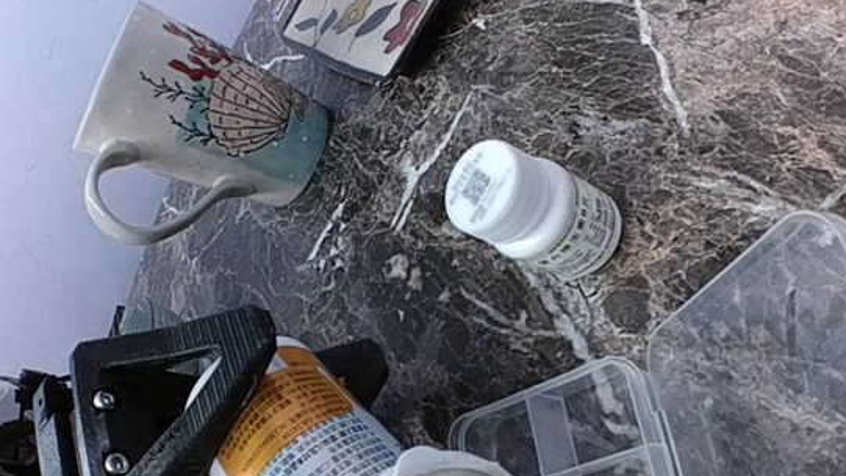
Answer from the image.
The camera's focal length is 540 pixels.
Prompt: Does the shell-patterned mug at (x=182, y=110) appear somewhere other than right of the photo's centre?
Response: yes

Prompt: In pixel coordinates, is x of the small white-capped bottle at (x=512, y=198) minus x of the shell-patterned mug negative or positive?
Response: positive

Prompt: Suppose the length of the shell-patterned mug minus the length of the small white-capped bottle at (x=512, y=198) came out below zero. Must something have gone wrong?
Response: yes

Prompt: With equal real widths, which would appear narrower in the image: the shell-patterned mug or the small white-capped bottle at (x=512, y=198)?
Response: the shell-patterned mug

Prompt: If someone denied that the small white-capped bottle at (x=512, y=198) is nearer the camera than the shell-patterned mug, would they be right or wrong?
Response: wrong

Prompt: Standing equally far from each, which of the small white-capped bottle at (x=512, y=198) or the shell-patterned mug would call for the longer focal length to fill the shot?
Response: the small white-capped bottle

